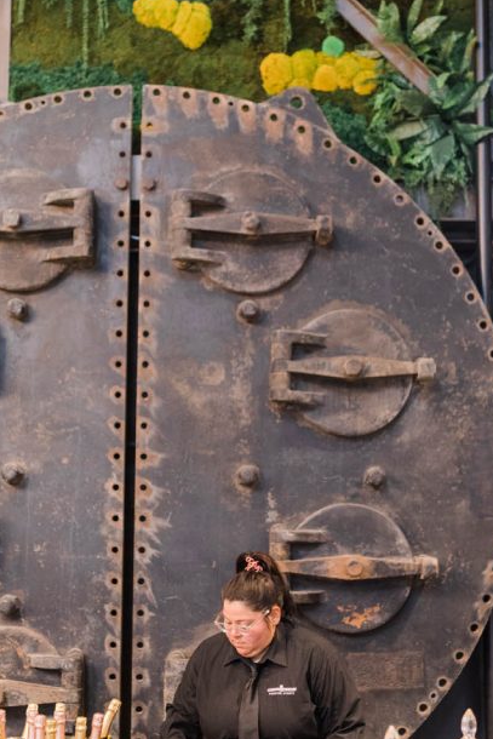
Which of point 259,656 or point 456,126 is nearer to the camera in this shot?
point 259,656

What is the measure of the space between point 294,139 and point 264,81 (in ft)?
1.77

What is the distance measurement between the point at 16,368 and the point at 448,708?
7.04ft

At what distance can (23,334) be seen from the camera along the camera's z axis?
446 centimetres

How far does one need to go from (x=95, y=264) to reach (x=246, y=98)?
1038mm

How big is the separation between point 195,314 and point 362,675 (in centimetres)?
147

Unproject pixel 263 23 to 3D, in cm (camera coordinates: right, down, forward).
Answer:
(7, -144, 494)

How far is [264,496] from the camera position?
171 inches

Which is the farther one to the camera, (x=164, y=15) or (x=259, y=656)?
(x=164, y=15)

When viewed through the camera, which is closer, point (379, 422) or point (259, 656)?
point (259, 656)

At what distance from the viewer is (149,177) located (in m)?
4.47

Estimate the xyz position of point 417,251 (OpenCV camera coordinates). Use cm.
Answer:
(64, -44, 445)

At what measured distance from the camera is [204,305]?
443 cm

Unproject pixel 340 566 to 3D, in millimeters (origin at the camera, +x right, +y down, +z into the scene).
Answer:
(339, 706, 4206)

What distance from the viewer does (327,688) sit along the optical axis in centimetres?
344

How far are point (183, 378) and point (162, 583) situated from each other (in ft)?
2.51

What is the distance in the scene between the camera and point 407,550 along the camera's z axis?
427 cm

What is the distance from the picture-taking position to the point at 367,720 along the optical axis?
424 cm

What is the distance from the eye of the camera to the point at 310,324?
4395 millimetres

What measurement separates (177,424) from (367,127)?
1466mm

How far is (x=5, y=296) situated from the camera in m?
4.47
